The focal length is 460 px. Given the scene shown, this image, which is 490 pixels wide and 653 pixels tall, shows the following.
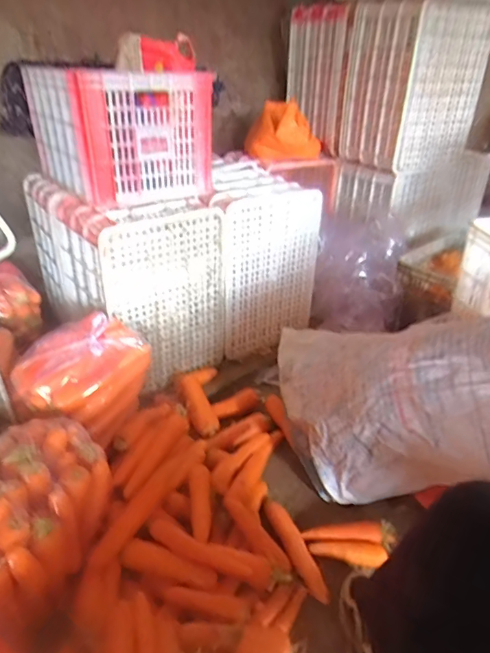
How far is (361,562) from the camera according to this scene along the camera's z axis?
932 millimetres

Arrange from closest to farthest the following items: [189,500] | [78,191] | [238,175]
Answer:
[189,500], [78,191], [238,175]

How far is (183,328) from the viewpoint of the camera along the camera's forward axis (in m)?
1.361

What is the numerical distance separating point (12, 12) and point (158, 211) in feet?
3.656

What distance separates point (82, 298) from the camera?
1324mm

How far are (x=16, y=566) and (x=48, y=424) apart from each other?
0.261m

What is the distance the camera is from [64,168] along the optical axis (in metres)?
1.356

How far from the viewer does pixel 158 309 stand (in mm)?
1266

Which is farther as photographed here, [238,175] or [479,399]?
[238,175]

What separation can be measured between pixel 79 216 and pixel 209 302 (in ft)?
1.408

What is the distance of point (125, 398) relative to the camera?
1.064 metres

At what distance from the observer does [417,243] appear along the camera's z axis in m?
2.195

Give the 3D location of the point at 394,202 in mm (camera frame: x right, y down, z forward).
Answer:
(682, -564, 2100)

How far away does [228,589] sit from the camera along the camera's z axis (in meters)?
0.838

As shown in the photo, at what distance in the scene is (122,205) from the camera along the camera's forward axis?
1.232 metres

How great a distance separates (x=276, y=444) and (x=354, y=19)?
2.196 metres

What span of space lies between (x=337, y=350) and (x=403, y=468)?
271 mm

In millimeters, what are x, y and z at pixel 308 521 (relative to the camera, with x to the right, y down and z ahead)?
(162, 497, 1175)

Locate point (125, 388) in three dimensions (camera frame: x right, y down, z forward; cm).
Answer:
(-27.0, 14.1, 104.8)

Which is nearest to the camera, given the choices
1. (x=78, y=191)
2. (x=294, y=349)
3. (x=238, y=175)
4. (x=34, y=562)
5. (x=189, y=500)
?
(x=34, y=562)

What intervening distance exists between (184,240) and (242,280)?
257 mm

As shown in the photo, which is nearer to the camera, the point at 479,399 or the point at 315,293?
the point at 479,399

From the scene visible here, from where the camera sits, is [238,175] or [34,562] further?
[238,175]
